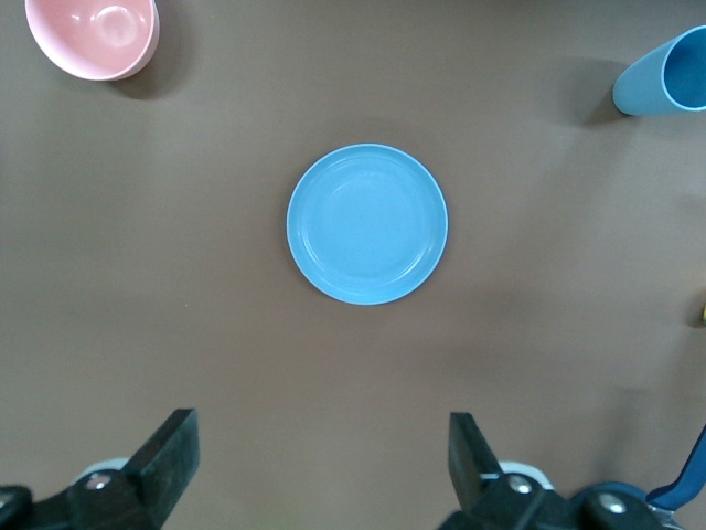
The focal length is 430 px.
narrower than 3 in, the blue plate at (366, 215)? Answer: No
